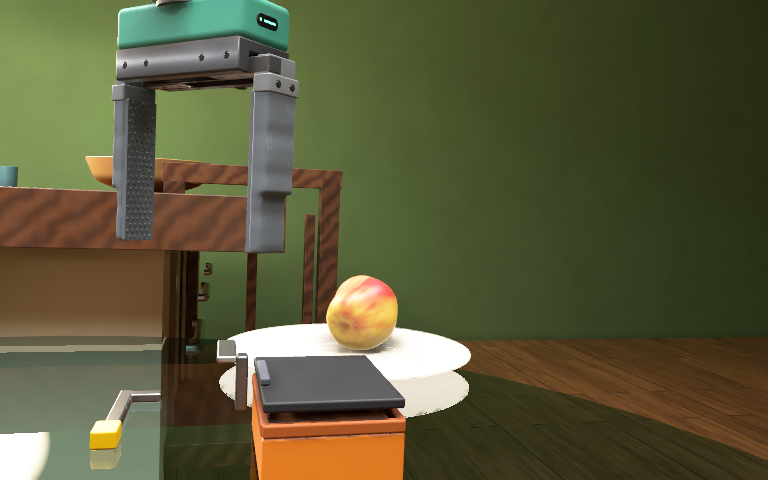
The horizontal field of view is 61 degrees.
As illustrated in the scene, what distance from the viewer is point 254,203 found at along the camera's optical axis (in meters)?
0.394

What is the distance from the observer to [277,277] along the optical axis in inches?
167.70

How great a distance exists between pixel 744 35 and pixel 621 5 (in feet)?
3.509

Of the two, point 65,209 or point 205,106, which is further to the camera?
point 205,106

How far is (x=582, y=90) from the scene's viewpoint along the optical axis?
15.400ft

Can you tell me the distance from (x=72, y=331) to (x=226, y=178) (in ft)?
2.116

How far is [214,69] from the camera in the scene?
0.394 metres

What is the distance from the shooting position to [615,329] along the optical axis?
4882mm

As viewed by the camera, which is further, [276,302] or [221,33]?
[276,302]

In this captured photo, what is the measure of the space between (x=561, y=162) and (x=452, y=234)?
96.1cm

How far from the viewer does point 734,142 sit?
5.027 metres

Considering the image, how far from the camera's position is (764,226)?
514.2 cm

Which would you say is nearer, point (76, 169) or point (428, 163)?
point (76, 169)

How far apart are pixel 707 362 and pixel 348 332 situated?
409.6 centimetres

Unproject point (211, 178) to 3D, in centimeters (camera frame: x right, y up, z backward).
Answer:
(-44.1, 15.7, -167.8)

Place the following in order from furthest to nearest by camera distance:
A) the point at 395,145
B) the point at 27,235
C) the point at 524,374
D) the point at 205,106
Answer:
the point at 395,145, the point at 205,106, the point at 524,374, the point at 27,235

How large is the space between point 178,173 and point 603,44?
12.795 ft

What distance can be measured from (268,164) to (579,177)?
460.4 cm

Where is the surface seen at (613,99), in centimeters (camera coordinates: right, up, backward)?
(166.1, 101.7, -475.7)

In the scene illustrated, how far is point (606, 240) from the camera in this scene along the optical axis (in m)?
4.817

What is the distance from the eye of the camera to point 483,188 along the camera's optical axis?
456.1cm

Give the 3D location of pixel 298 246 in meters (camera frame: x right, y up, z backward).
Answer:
(-0.557, -0.042, -4.279)

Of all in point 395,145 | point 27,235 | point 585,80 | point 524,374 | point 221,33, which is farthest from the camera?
point 585,80
